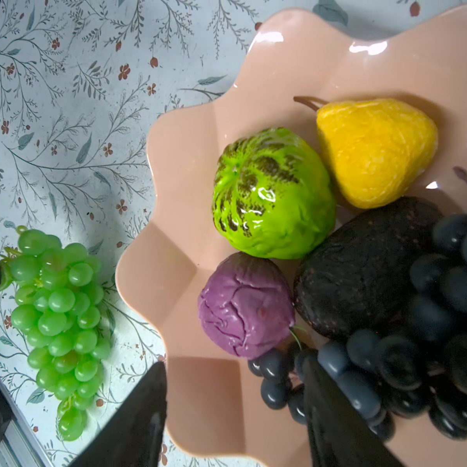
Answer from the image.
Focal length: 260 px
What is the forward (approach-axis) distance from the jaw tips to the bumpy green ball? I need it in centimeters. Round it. 6
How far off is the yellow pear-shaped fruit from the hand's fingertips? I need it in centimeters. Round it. 11
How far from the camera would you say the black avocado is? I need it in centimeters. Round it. 13
